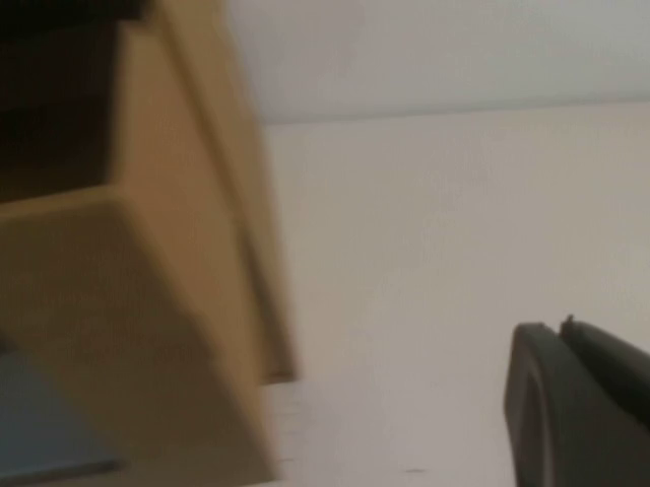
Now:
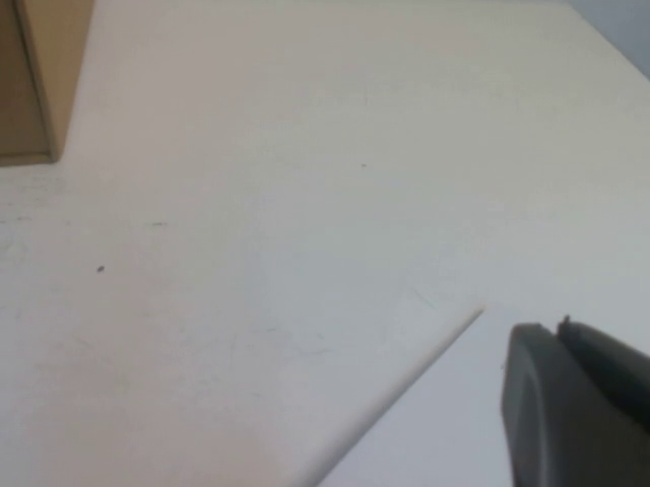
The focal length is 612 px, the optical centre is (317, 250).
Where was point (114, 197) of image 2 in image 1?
[338, 440]
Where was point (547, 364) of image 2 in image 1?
on the gripper
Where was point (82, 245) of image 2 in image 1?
out of view
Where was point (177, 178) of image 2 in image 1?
[392, 412]
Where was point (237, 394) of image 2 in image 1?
out of view
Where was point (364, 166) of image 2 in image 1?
hidden
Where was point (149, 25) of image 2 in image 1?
[332, 192]
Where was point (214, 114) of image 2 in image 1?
[414, 316]
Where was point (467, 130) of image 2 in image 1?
out of view
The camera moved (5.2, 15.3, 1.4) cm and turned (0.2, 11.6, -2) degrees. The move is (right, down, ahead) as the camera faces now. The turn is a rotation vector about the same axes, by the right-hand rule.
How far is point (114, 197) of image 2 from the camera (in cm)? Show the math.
Same point in image 1: (338, 440)
Lens distortion: small
With the camera's turn undone = (338, 440) rotated by (-0.2, -11.6, 2) degrees = (206, 444)
Shift in y = 444 - 197 = 247 px
Pixels from centre = 444 - 250 = 194 px
Depth = (focal length * move down - pixels from centre * move ahead) / shift = (612 * 15.3 - 194 * 1.4) / 247 = (9363.6 - 271.6) / 247 = 9092 / 247 = 36.8 cm
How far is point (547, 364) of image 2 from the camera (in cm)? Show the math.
Same point in image 1: it moves with the camera, so can't triangulate
Depth: about 9.6 cm
